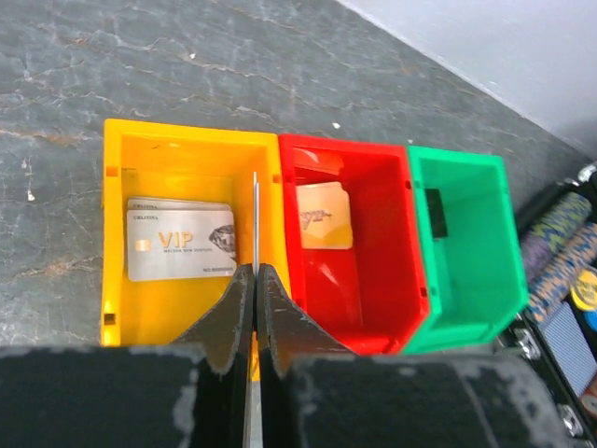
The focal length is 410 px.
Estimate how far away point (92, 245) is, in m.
0.306
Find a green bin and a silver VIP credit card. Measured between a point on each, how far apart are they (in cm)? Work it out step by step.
Green bin: pixel (463, 196), depth ≈ 41.6 cm
Silver VIP credit card: pixel (180, 240), depth ≈ 31.9 cm
Gap in the image plane ≈ 27.5 cm
Depth gap = 41.6 − 31.9 = 9.7 cm
Distance = √(gap in the image plane² + depth gap²) = √(27.5² + 9.7²) = 29.2 cm
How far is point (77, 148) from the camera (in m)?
0.315
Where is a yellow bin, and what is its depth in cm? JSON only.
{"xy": [169, 161], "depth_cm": 30.8}
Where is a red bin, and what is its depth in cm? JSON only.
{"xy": [358, 285], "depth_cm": 38.6}
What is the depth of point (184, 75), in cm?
36.2
